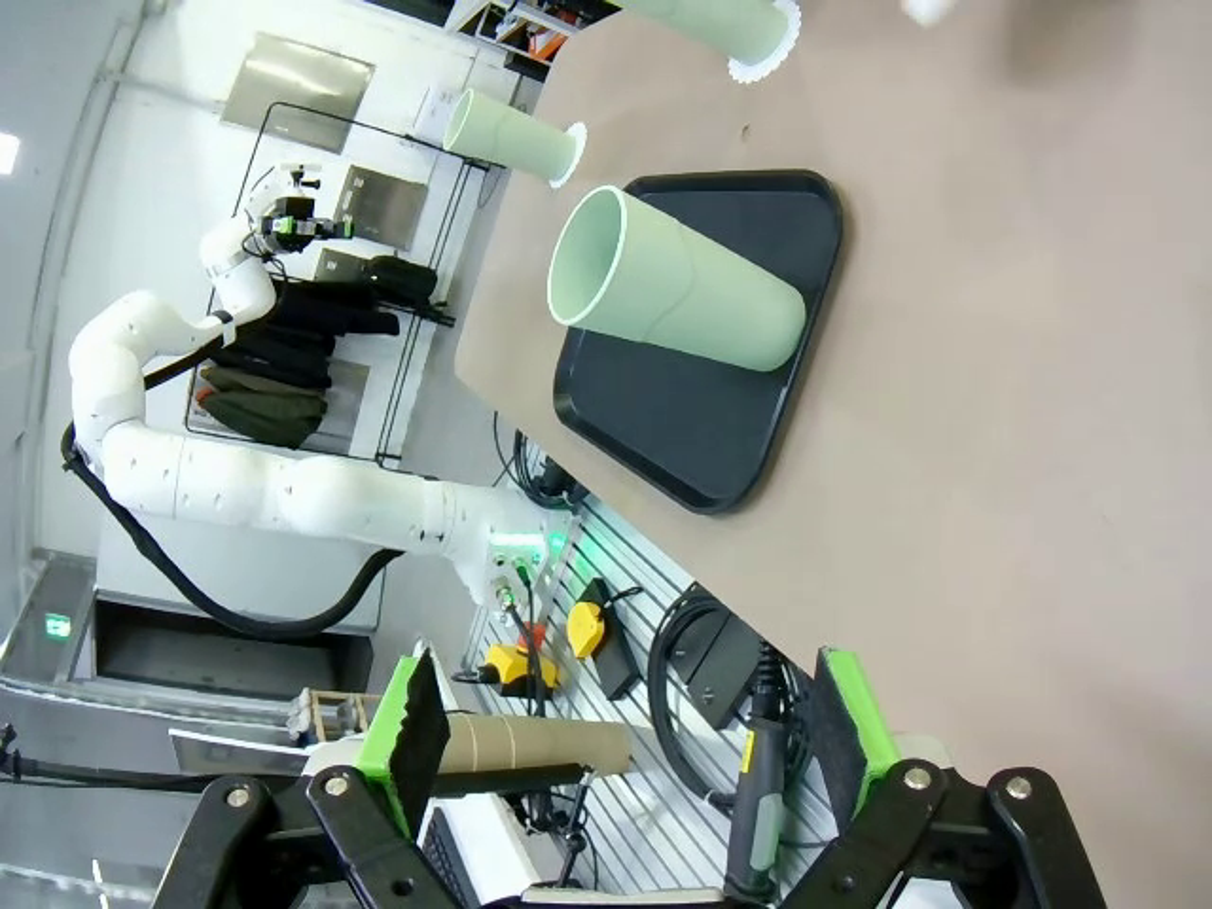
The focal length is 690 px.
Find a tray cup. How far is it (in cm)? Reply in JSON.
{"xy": [673, 285], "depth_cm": 36.8}
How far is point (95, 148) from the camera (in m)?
2.282
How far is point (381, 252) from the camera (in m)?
3.103
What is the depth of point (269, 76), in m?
2.535
